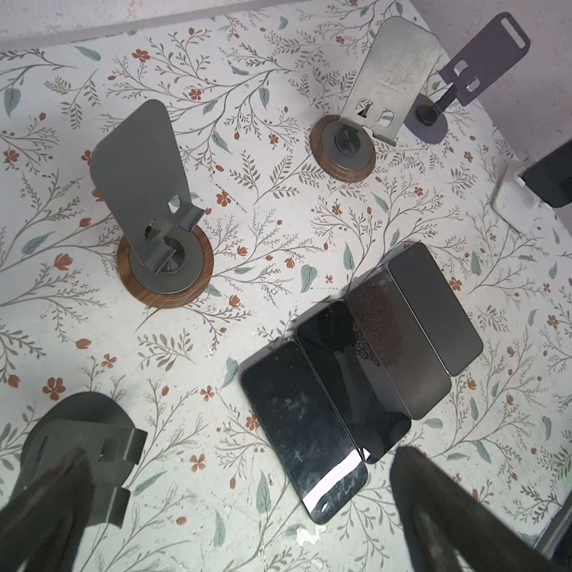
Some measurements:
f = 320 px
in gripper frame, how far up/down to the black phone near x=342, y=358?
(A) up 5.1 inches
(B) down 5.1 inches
B

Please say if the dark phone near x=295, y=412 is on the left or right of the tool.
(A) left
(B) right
B

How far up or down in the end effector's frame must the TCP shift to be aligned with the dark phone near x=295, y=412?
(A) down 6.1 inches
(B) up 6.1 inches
A

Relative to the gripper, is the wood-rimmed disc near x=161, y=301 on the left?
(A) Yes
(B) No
A

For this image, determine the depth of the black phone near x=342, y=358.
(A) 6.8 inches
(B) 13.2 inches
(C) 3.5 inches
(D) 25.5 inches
B

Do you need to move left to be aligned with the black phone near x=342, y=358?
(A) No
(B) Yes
A

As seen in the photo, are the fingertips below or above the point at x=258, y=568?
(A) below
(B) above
B

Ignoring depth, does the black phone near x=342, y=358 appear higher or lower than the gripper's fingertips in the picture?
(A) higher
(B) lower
A

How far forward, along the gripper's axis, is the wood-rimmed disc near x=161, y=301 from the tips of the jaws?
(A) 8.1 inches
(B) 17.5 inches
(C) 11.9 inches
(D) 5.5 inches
A

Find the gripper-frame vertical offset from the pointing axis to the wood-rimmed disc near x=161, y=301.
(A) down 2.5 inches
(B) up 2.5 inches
A

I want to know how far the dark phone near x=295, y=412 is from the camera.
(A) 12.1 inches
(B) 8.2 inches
A

